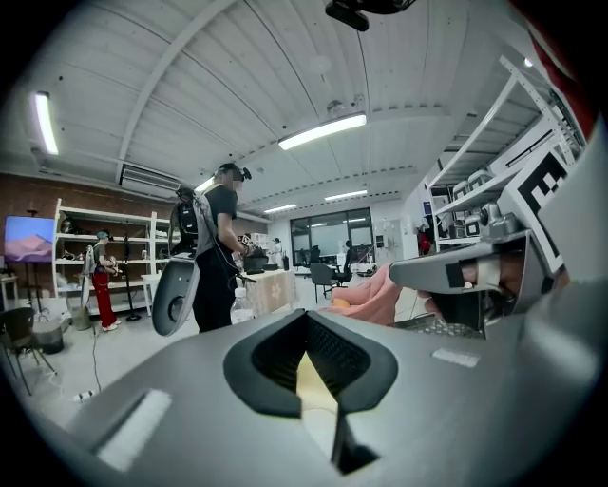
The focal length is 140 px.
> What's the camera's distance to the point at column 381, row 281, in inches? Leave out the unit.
45.1
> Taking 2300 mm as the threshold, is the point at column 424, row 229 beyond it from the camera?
Yes.
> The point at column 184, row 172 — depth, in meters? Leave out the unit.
2.389
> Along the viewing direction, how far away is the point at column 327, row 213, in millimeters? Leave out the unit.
5012
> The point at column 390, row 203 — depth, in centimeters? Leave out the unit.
438.6
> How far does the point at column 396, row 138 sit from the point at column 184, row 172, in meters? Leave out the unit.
4.296
